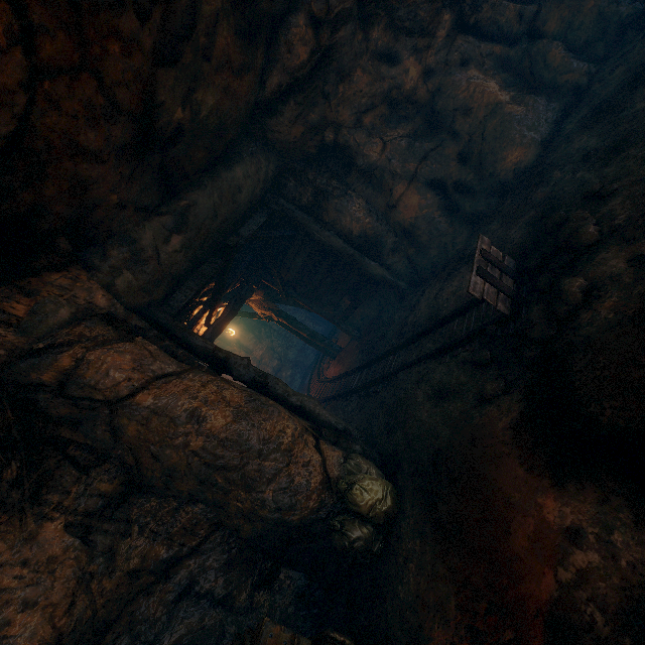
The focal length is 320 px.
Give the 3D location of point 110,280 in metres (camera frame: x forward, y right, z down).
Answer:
(4.48, -2.94, -0.58)

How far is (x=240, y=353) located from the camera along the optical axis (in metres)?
14.8

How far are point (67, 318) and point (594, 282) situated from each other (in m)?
5.87

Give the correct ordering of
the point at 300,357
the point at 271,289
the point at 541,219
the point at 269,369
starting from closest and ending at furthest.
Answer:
the point at 541,219 < the point at 271,289 < the point at 269,369 < the point at 300,357

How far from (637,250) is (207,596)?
238 inches

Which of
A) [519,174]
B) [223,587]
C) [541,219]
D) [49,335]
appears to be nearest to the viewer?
[49,335]

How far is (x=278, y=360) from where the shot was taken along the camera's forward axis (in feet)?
52.3

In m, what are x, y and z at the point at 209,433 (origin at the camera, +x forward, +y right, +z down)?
(3.98, -1.40, 1.38)

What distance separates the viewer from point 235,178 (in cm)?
651

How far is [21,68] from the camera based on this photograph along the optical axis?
2229 mm

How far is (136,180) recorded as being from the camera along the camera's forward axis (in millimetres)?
4199

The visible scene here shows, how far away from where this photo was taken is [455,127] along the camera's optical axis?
6992 mm

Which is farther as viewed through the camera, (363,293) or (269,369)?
(269,369)

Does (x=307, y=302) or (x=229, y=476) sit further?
(x=307, y=302)

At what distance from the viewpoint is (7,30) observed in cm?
204

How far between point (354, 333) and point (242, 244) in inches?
183

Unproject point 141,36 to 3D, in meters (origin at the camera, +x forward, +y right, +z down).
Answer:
(3.00, -1.68, -2.66)

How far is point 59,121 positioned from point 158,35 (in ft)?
4.46

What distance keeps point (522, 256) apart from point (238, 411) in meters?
4.54

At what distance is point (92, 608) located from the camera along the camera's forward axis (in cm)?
332

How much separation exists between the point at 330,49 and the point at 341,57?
0.28m

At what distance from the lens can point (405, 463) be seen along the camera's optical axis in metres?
4.26

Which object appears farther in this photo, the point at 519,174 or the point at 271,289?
the point at 271,289
